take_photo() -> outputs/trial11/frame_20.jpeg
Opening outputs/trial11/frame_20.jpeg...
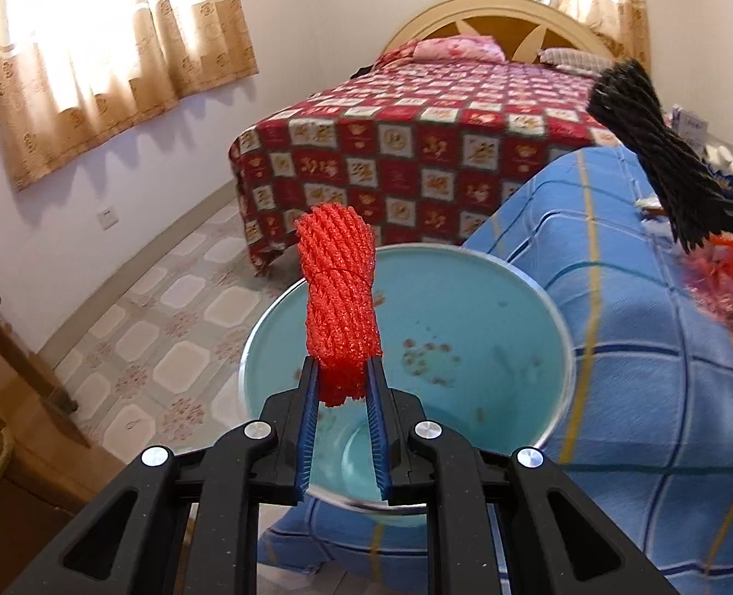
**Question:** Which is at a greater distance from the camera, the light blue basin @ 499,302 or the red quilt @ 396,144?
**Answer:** the red quilt

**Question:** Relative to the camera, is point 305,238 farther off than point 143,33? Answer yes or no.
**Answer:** no

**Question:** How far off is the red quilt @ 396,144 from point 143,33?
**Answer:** roughly 132.7 centimeters

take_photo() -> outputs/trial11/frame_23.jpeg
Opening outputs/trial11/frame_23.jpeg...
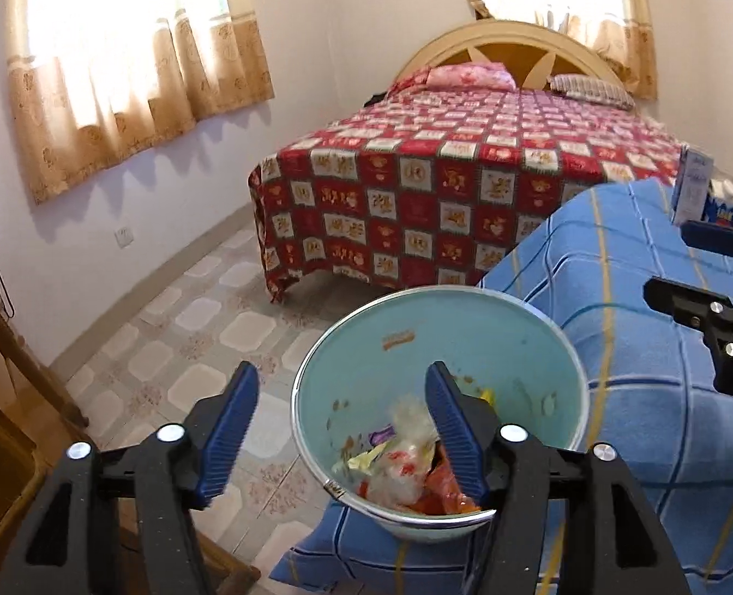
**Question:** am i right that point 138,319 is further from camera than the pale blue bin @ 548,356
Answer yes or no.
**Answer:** yes

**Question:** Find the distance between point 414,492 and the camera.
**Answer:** roughly 26.4 centimeters

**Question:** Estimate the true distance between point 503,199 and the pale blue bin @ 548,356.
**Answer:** roughly 54.3 centimeters

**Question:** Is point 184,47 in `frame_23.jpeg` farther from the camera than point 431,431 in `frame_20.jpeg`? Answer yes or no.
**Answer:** yes

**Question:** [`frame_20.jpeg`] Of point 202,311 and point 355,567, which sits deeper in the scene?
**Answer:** point 202,311

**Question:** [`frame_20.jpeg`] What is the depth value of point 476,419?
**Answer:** roughly 34.2 centimeters

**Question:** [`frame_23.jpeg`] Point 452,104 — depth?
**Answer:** roughly 131.5 centimeters

